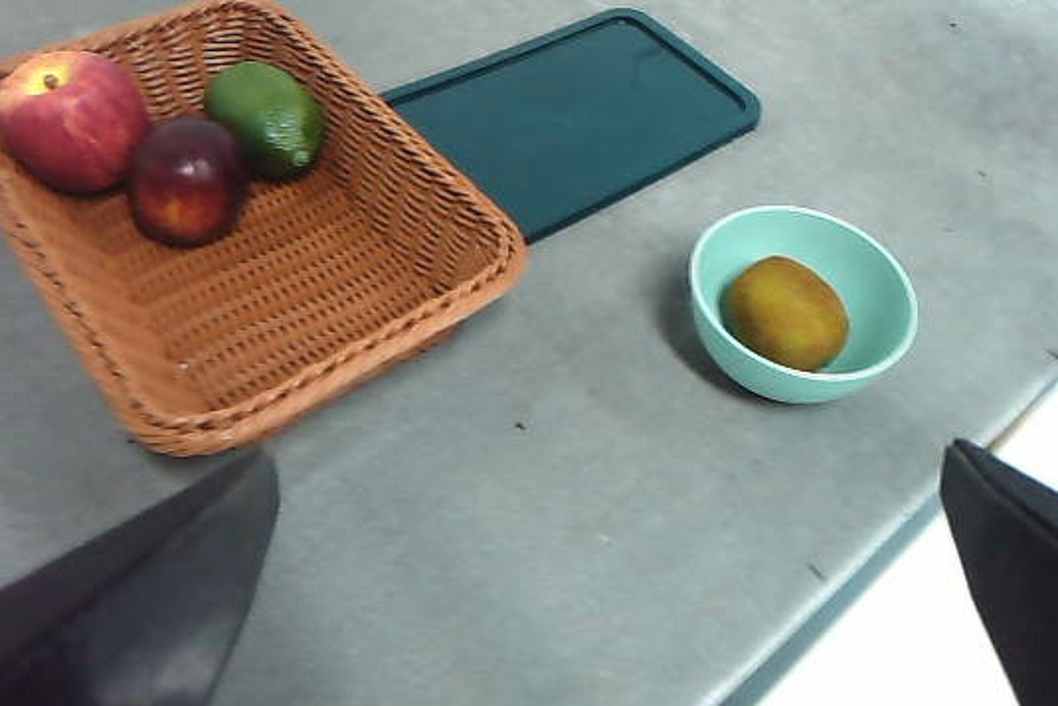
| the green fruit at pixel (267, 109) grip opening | 2 in |
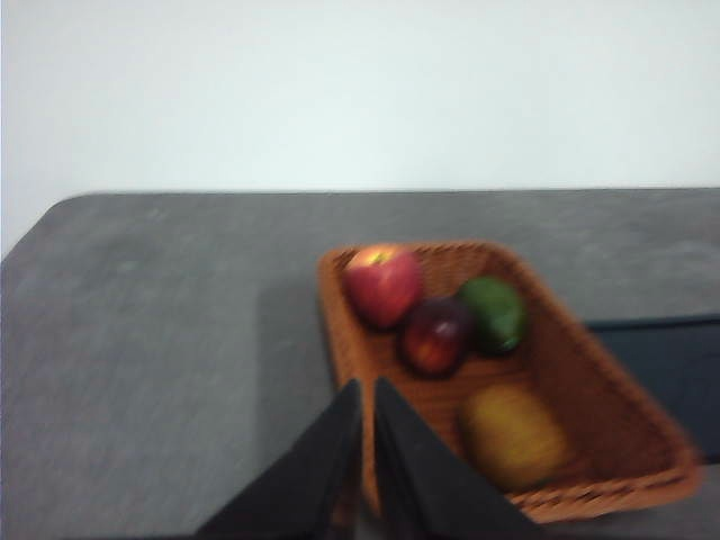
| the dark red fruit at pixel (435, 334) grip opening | 2 in |
